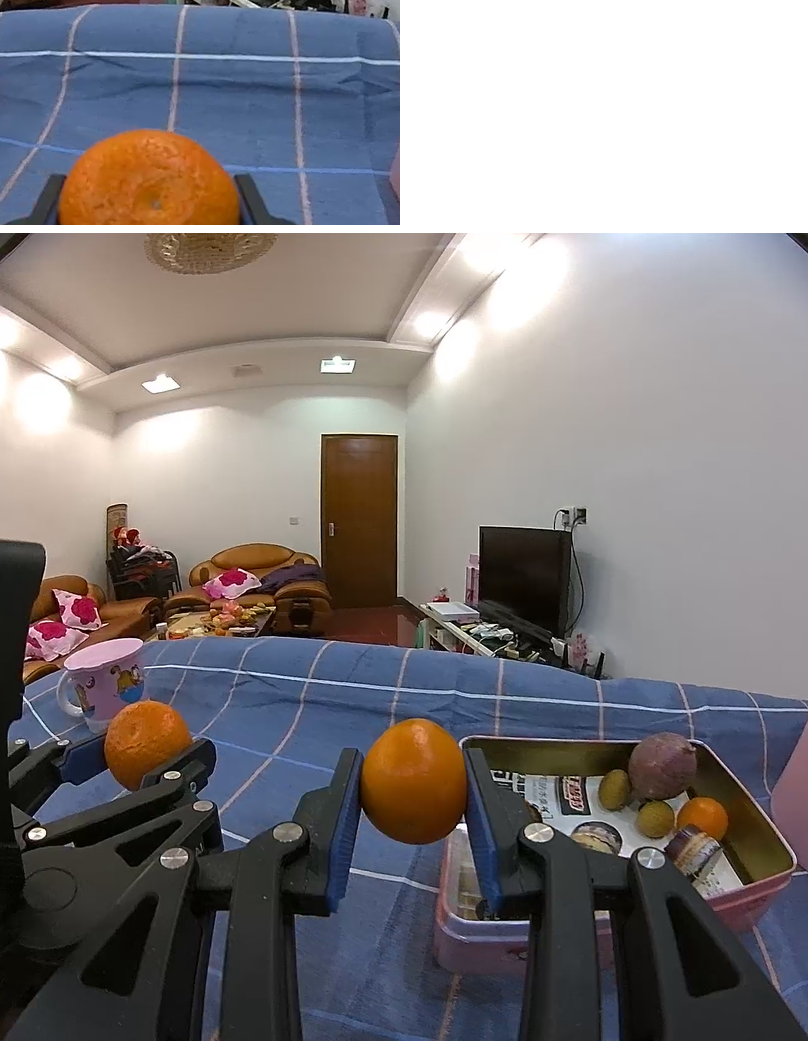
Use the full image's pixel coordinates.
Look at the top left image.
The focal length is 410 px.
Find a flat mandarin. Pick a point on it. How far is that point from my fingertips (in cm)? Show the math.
Where the fingertips would meet: at (148, 189), depth: about 13.1 cm
Flat mandarin: at (149, 217), depth: about 8.9 cm
Ahead = object depth - fingertip depth = 8.9 - 13.1 = -4.2 cm
Right of the fingertips: about 0.0 cm
Down from the fingertips: about -0.4 cm
Distance = sqrt(ahead^2 + right^2 + down^2) = sqrt((-4.2)^2 + 0.0^2 + (-0.4)^2) = 4.2 cm
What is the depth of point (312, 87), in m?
0.281
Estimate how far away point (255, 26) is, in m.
0.314
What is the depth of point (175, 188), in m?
0.093
